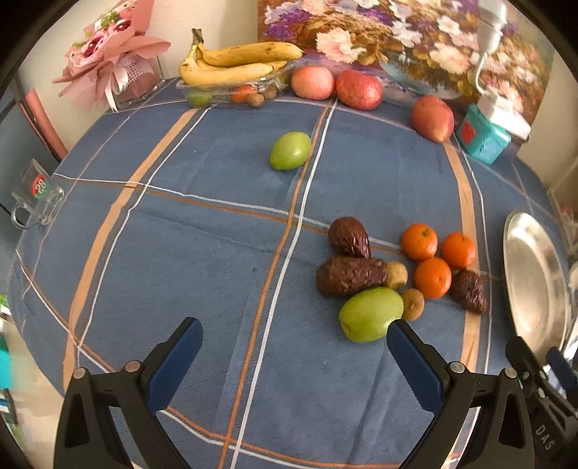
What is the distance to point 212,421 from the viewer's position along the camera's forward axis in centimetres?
13.0

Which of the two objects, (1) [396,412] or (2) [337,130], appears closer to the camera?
(1) [396,412]

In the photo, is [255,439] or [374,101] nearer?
[255,439]

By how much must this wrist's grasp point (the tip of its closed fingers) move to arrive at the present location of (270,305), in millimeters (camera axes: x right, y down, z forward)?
(-17, 7, 40)

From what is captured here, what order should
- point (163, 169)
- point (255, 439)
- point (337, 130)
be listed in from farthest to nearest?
point (337, 130), point (163, 169), point (255, 439)

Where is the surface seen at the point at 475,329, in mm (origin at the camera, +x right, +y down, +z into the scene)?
(185, 77, 157)

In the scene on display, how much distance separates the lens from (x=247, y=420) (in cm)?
13.3

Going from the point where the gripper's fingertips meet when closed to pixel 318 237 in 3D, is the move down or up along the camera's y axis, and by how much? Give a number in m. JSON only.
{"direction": "up", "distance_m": 0.048}

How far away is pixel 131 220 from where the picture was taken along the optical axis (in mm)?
203

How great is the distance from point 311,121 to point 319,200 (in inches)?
5.37

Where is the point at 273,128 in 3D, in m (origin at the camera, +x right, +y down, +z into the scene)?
(-0.025, -0.163, 0.257)

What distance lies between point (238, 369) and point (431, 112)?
388mm

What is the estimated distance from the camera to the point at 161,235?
195 millimetres

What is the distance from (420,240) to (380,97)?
25.1 cm

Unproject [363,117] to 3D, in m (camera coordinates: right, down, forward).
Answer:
(0.106, -0.203, 0.273)

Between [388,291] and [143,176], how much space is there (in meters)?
0.30

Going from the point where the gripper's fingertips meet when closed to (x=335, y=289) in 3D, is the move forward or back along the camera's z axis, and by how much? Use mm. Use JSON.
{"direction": "forward", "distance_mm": 21}

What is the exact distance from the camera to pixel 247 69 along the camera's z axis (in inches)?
9.30

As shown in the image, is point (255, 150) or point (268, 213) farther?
point (255, 150)

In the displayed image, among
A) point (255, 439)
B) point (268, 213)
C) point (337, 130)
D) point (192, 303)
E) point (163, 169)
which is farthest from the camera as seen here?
point (337, 130)

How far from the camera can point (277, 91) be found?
282 mm

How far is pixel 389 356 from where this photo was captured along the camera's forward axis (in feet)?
0.50

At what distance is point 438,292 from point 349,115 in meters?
0.27

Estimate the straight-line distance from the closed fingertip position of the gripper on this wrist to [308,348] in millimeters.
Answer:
48

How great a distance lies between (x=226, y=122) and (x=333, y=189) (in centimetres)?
19.0

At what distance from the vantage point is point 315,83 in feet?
0.86

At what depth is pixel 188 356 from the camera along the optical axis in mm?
84
